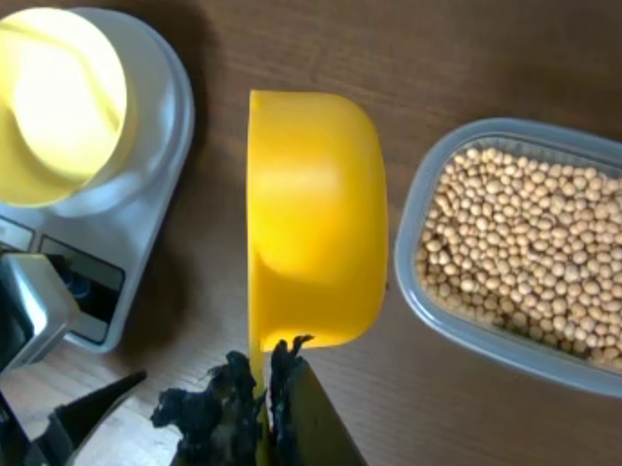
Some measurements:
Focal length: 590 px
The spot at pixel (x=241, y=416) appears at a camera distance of 0.079 m.
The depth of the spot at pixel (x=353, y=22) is 0.391 m.
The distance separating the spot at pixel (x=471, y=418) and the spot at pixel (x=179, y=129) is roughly 0.256 m.
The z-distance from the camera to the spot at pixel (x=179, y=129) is 0.375 m.
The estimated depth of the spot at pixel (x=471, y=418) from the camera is 0.377 m.
